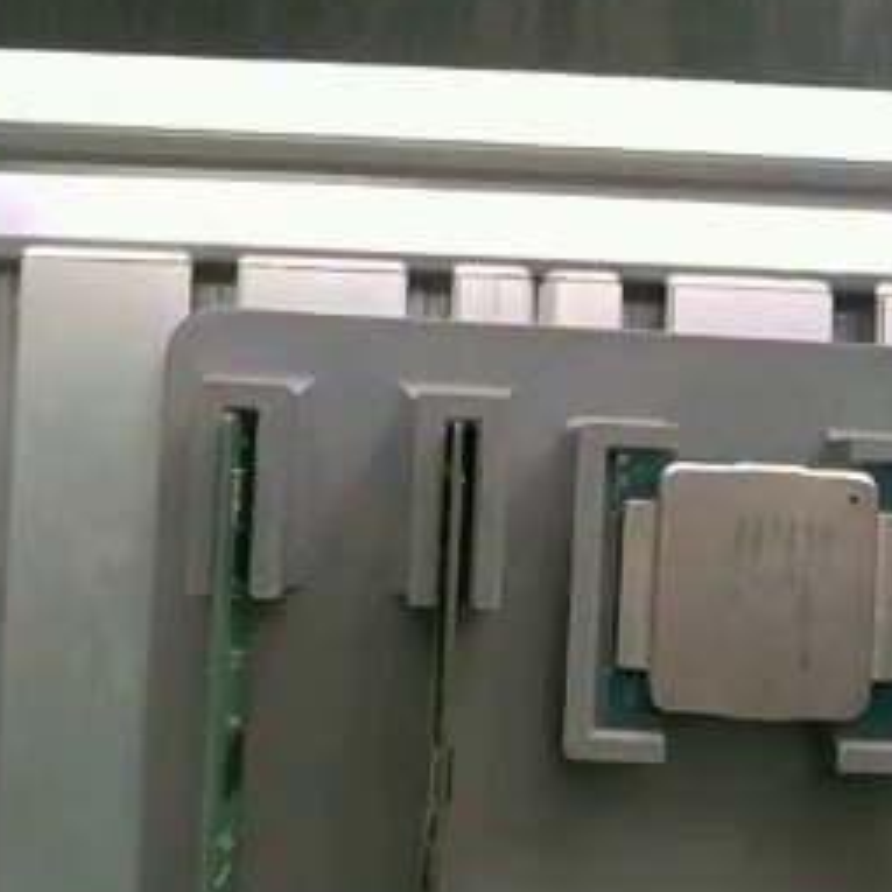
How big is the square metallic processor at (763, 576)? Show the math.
True span ≈ 4.3 cm
Opposite edges: (758, 719), (767, 467)
Span in the image = √((767 − 758)² + (719 − 467)²) = 252 px
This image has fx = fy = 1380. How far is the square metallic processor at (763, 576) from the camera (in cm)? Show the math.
Distance from the camera = focal length × true span ÷ span in the image = 1380 × 4.3 ÷ 252 = 23.5 cm
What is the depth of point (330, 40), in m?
1.103
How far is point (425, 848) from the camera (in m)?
0.229
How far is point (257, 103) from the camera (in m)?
0.255
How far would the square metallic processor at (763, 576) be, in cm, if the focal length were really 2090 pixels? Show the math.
Distance from the camera = focal length × true span ÷ span in the image = 2090 × 4.3 ÷ 252 = 35.7 cm
